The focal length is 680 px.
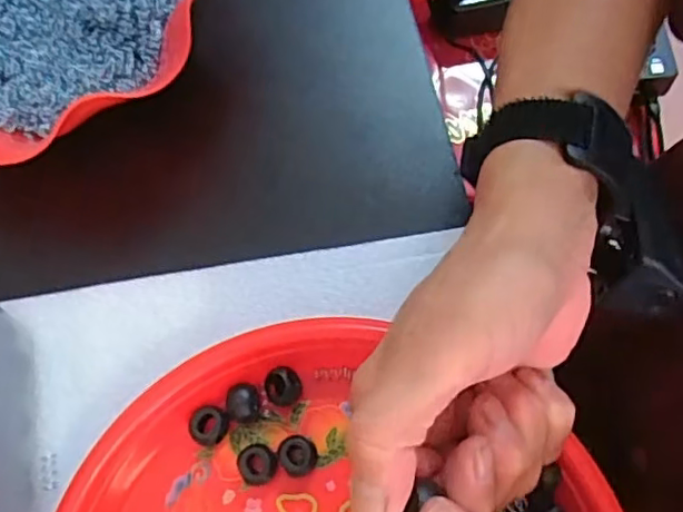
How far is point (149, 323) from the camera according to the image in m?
0.335

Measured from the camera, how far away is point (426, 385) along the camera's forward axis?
0.191 meters

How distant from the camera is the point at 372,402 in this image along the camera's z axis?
0.191m

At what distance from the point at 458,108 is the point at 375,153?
0.324 meters

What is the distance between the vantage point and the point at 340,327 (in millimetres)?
303

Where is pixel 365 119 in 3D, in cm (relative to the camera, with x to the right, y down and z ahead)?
(1.4, -7.9, 39.5)

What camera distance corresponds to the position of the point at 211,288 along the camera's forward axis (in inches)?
13.27

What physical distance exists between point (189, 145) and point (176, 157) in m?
0.011

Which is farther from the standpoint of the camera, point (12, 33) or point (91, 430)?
point (12, 33)

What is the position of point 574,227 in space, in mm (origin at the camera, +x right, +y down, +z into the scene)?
(80, -10, 232)

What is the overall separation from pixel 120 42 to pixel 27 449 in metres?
0.216

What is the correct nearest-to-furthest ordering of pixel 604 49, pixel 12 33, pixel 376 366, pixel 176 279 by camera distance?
pixel 376 366 < pixel 604 49 < pixel 176 279 < pixel 12 33

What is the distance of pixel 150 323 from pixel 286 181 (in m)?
0.127

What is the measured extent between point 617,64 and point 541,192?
7.5 centimetres

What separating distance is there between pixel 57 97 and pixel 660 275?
0.308 meters

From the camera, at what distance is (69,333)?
0.336 m

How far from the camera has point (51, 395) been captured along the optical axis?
329 mm

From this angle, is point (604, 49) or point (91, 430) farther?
point (91, 430)

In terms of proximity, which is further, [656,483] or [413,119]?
[413,119]

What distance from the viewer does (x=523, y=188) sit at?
0.232m

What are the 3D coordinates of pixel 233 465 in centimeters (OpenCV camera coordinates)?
(-4.9, 9.5, 30.6)

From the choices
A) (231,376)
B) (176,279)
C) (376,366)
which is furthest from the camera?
(176,279)

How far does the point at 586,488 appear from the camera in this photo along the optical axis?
0.282m
